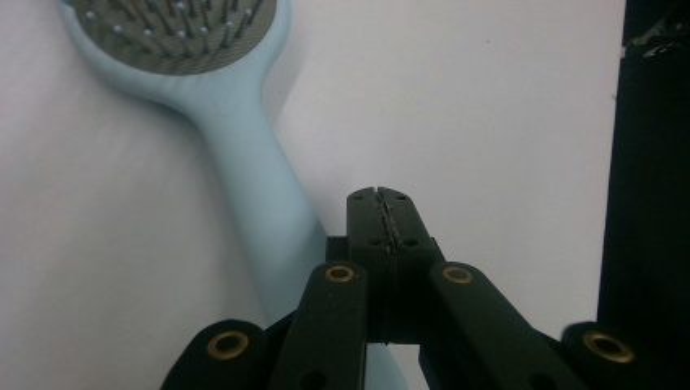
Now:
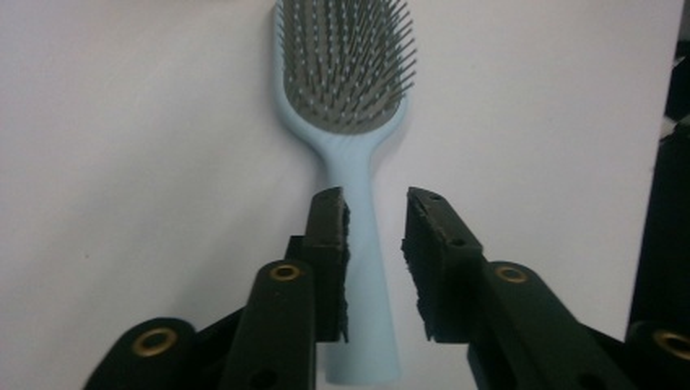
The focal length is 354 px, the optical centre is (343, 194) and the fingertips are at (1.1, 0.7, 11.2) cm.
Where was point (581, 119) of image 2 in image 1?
[528, 39]
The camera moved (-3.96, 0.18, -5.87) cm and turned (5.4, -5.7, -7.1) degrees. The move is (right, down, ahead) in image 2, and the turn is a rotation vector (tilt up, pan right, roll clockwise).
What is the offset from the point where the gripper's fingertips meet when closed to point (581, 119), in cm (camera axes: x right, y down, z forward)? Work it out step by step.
Match in image 1: (528, 39)
Lens distortion: small
Without the rotation = (528, 39) rotated by (-5.4, 5.7, 7.1) degrees = (585, 96)
Disparity in y = 96 − 119 = -23 px
Pixels from centre = 96 − 194 = -98 px
Depth = (focal length × move down − pixels from centre × move ahead) ÷ disparity = (354 × 0.18 − (-98) × (-5.87)) ÷ (-23) = (63.72 − 575.26) ÷ (-23) = -511.54 ÷ (-23) = 22.2 cm
Right of the camera ≈ 15.1 cm
Down from the camera ≈ -4.8 cm
From the fingertips = (right, down, depth) − fingertips = (15.1, -4.8, 22.2) − (1.1, 0.7, 11.2) = (14.0, -5.5, 11.0) cm
Is that point where the fingertips would close? no
